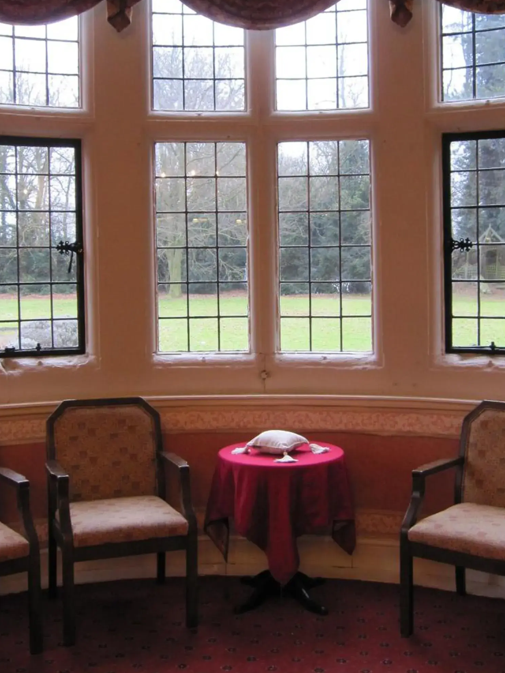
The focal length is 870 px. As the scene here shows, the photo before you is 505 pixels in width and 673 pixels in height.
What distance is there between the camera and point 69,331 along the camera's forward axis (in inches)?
194

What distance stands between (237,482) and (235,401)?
2.17ft

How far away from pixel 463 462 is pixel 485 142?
67.6 inches

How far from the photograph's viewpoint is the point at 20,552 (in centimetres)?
387

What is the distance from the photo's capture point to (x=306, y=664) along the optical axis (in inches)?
148

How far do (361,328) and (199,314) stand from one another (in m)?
0.94

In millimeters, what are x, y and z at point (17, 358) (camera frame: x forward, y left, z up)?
(4825, 1295, -119)

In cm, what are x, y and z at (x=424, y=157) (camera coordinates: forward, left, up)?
(467, -93, 97)

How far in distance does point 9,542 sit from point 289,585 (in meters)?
1.46

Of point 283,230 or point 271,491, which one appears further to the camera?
point 283,230

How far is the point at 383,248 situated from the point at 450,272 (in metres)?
0.40

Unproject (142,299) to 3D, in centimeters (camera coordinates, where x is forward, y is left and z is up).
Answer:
(487, 61, 21)

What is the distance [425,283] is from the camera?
472cm

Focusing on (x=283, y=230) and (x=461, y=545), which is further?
(x=283, y=230)

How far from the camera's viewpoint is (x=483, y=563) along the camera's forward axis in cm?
379

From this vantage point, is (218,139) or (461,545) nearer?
(461,545)

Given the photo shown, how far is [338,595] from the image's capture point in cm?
454

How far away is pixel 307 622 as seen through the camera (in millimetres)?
4204

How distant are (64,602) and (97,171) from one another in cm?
226

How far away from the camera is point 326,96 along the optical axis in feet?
16.1

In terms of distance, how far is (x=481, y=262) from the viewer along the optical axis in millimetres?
4716
